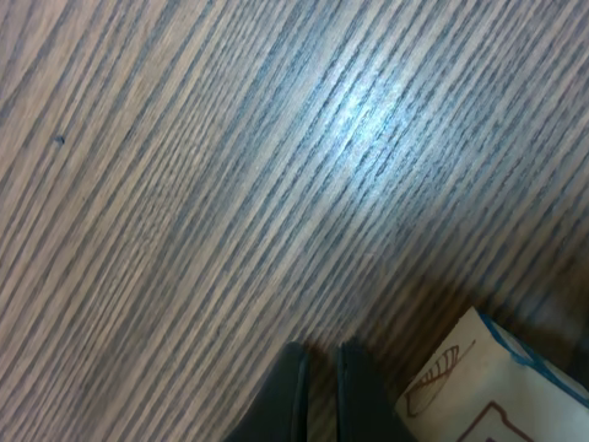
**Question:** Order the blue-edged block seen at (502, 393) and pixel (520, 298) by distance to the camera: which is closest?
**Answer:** the blue-edged block seen at (502, 393)

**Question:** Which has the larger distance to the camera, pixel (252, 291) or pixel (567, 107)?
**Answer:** pixel (252, 291)

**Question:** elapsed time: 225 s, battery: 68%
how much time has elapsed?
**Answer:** 225 seconds have elapsed.

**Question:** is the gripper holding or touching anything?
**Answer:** it doesn't look like it's holding anything.

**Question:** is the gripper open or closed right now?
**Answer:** it looks nearly closed, with just a small gap between the fingertips.

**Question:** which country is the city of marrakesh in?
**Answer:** morocco

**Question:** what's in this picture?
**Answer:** a striped wood-grain surface with a bright light reflection on it, plus two dark shapes at the bottom edge and a pale blue-edged object with brown line drawings in the bottom right corner.

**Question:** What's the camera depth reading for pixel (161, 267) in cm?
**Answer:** 11.2 cm

